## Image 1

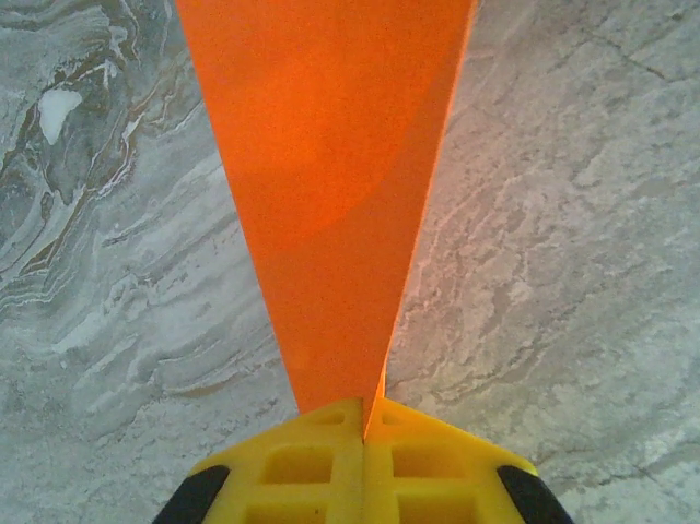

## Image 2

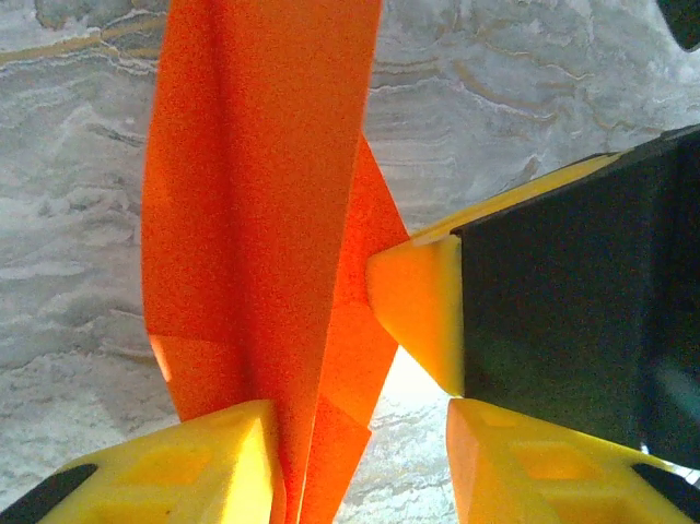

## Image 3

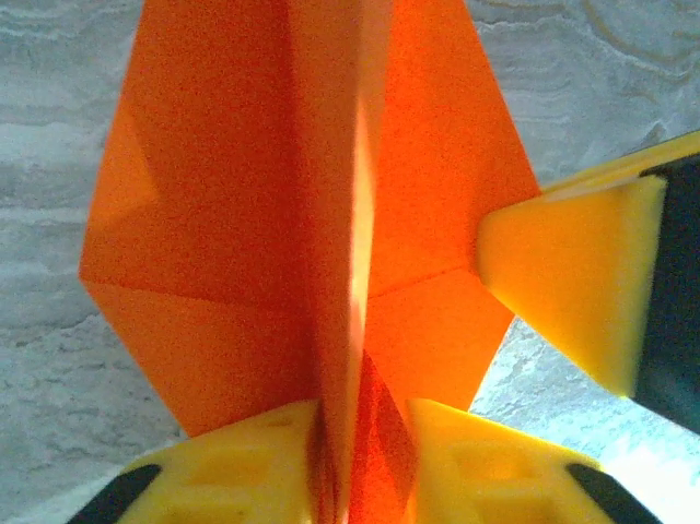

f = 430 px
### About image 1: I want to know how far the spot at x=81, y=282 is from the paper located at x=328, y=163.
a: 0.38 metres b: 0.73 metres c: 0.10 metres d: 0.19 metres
c: 0.10 metres

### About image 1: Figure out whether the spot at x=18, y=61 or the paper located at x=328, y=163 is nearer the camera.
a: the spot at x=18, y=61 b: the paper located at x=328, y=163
b: the paper located at x=328, y=163

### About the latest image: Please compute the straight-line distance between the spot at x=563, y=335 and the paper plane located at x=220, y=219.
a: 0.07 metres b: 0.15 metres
a: 0.07 metres

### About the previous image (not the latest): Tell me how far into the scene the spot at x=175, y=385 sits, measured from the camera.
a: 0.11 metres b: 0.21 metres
a: 0.11 metres

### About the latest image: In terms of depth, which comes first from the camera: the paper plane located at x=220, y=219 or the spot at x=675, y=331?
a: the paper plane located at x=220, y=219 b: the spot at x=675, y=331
b: the spot at x=675, y=331

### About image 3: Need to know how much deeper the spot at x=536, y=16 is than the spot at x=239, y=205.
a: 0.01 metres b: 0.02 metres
b: 0.02 metres

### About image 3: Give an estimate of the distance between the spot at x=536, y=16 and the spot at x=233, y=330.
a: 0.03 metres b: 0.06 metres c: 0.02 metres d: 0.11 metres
d: 0.11 metres

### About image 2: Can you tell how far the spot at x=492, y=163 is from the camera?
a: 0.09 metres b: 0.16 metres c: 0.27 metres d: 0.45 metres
b: 0.16 metres

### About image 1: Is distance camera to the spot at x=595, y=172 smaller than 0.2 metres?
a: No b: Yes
b: Yes

